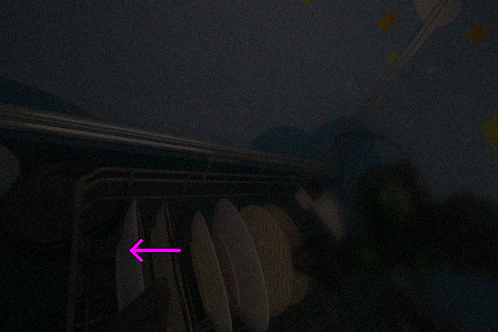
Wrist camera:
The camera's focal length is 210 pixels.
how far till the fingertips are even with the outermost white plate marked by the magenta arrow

Around 3.1 in to go.

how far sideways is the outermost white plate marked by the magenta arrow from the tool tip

Roughly 5.1 in left for the outermost white plate marked by the magenta arrow.

